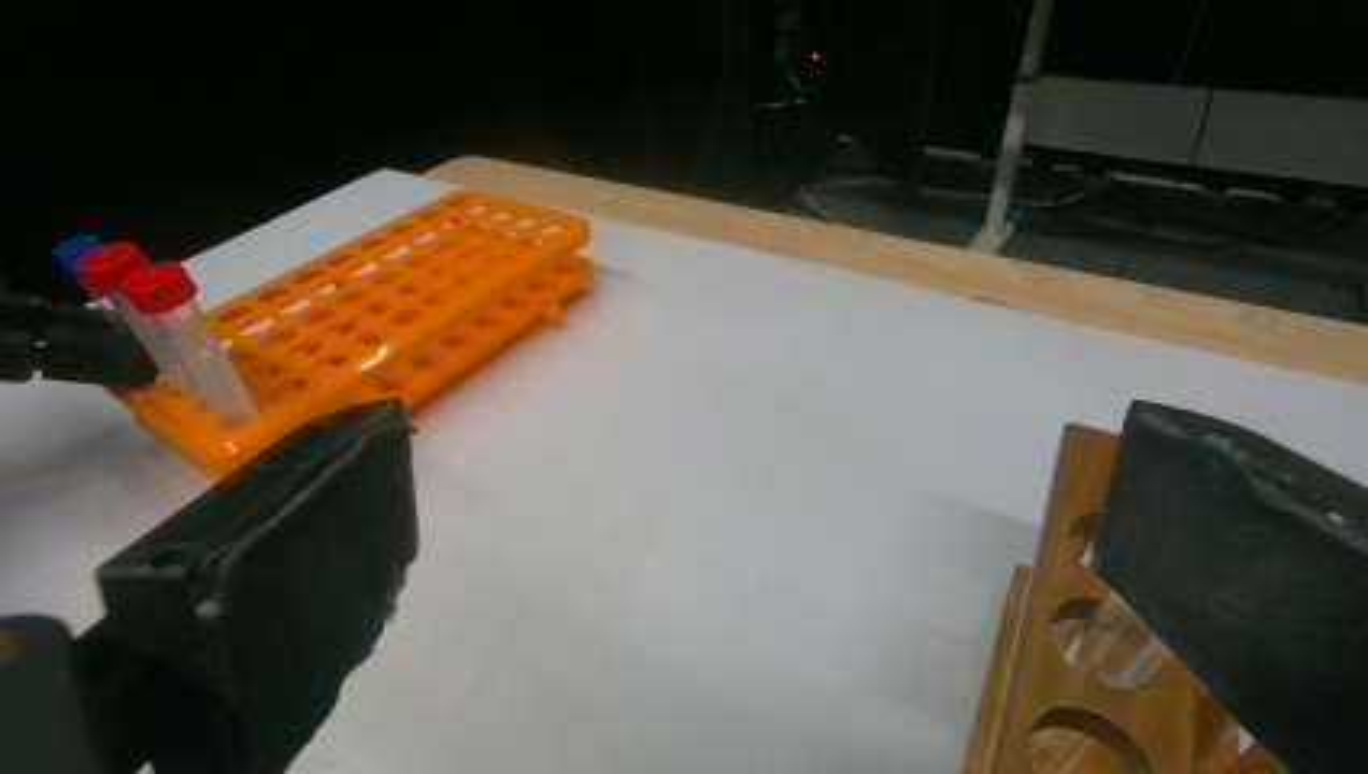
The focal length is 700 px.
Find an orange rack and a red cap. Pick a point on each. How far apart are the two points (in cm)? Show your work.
Orange rack: at (369, 327), depth ≈ 35.4 cm
Red cap: at (159, 288), depth ≈ 25.1 cm
Difference in the image plane ≈ 3.0 cm
Depth difference = 35.4 - 25.1 = 10.3 cm
Total distance = sqrt(difference in the image plane^2 + depth difference^2) = sqrt(3.0^2 + 10.3^2) = 10.7 cm
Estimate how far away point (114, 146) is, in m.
0.962
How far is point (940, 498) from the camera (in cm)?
30.1
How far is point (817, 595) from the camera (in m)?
0.268
